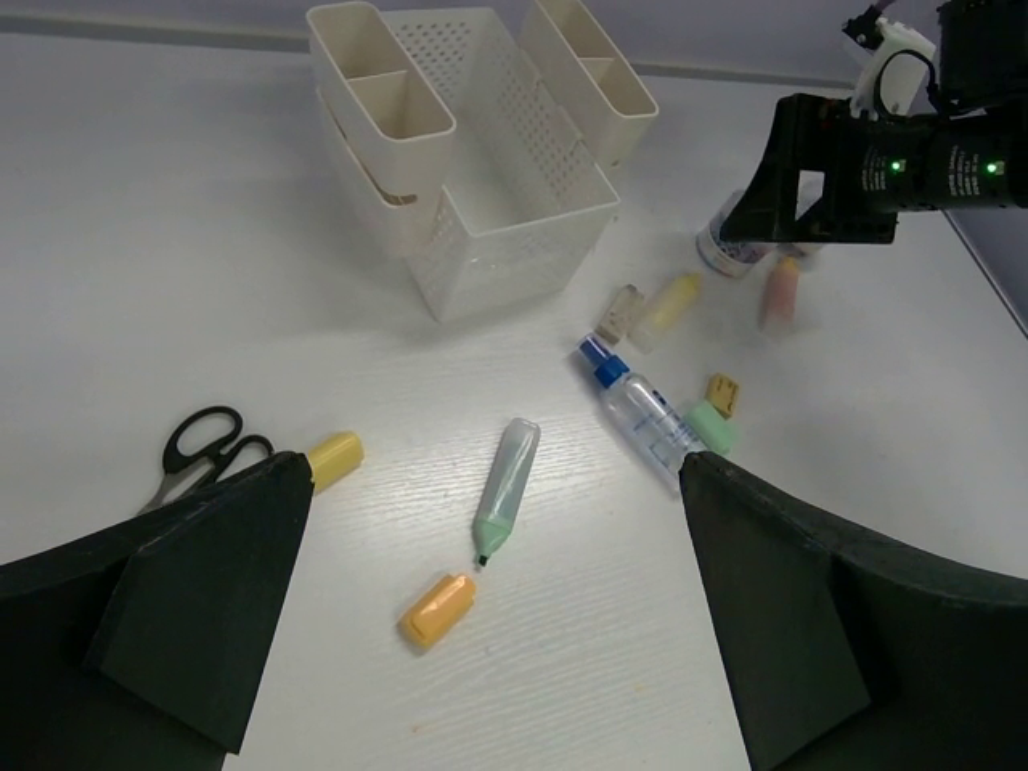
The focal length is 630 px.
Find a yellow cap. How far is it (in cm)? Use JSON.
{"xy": [338, 456], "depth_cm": 37.5}
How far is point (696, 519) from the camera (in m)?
0.144
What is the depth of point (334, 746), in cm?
32.4
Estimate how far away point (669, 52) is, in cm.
71.3
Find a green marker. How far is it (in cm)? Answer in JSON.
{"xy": [508, 477], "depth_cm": 41.0}
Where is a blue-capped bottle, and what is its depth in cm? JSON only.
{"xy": [636, 408], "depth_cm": 45.3}
